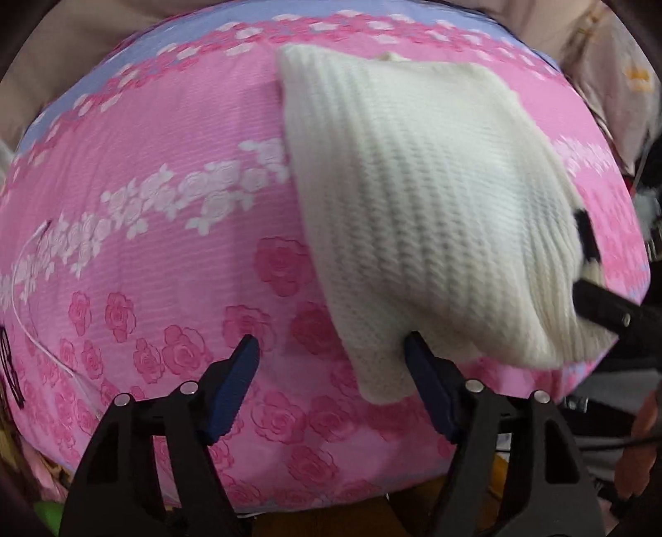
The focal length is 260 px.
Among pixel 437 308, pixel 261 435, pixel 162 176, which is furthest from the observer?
pixel 162 176

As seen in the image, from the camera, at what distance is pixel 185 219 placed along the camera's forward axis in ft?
0.51

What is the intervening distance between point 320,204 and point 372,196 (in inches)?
0.94

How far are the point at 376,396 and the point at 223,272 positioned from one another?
117mm

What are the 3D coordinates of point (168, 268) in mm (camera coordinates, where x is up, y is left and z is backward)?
(0, 109, -147)

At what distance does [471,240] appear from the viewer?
88mm

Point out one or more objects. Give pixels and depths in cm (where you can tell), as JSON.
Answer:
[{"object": "thin white cord", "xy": [13, 290]}, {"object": "sweater", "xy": [435, 198], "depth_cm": 9.0}]

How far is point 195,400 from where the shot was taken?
6.6 centimetres

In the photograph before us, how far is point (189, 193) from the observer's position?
16.1cm

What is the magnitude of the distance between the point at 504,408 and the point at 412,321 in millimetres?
58

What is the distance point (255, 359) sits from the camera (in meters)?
0.11

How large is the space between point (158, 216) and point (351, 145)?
0.15 metres

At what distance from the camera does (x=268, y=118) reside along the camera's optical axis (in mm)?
180

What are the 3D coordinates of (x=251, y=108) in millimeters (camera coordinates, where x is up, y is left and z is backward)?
(140, 69, -182)

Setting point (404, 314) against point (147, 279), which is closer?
point (404, 314)

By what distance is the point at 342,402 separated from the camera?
0.14 m

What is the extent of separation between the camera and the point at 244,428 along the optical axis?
0.417 feet

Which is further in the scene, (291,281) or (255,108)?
(255,108)
